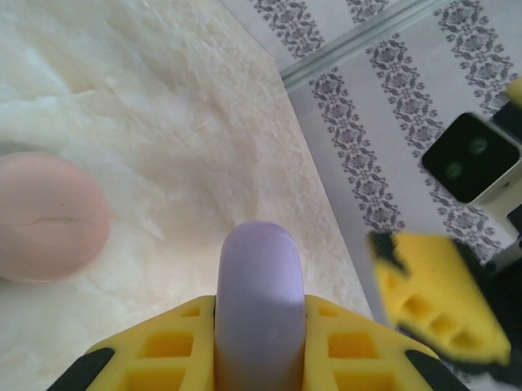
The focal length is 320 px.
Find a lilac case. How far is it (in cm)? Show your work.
Pixel: (259, 270)
Opposite edges: (215, 305), (305, 305)
Apparent span = 305 − 215 = 90 px
Real span ≈ 2.0 cm
Distance from the camera = focal length × real span ÷ apparent span = 320 × 2.0 ÷ 90 = 7.1 cm
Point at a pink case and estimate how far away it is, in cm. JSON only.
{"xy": [46, 215], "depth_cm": 10.9}
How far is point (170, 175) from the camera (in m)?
0.21
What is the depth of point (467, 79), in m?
0.59
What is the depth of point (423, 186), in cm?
61.2
